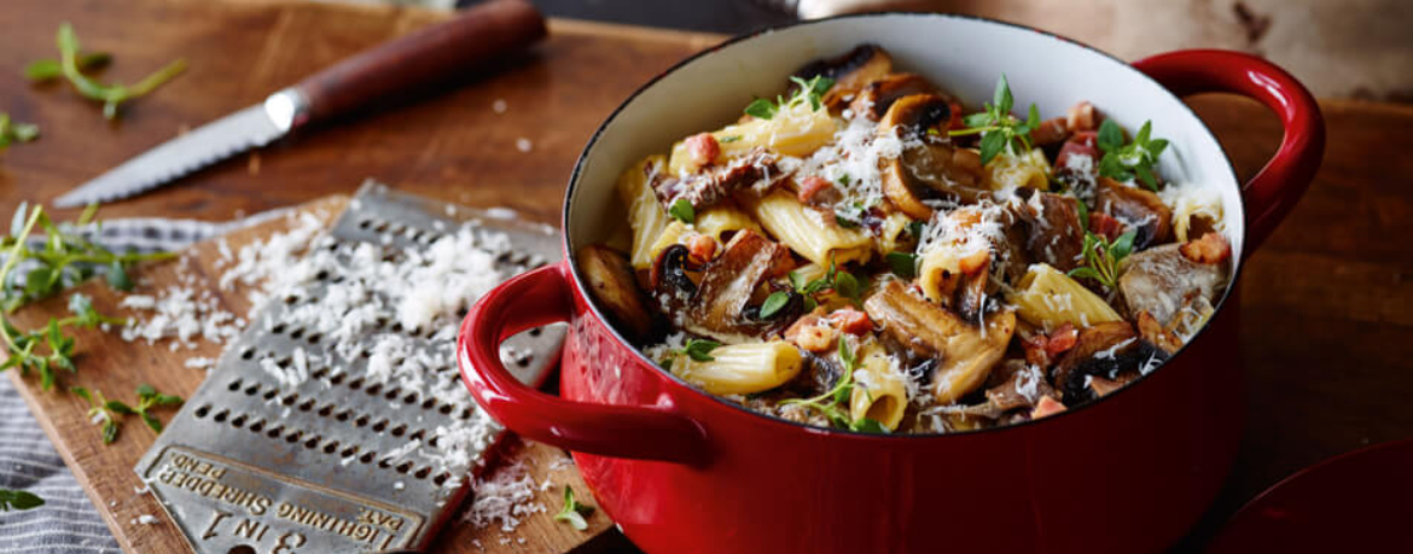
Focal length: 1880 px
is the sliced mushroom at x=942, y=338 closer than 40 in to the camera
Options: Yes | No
Yes
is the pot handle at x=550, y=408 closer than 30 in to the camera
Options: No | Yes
Yes
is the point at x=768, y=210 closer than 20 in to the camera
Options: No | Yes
No
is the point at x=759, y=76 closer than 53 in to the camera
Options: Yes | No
Yes
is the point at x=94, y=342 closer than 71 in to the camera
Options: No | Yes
Yes
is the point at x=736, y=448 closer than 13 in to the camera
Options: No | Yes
No
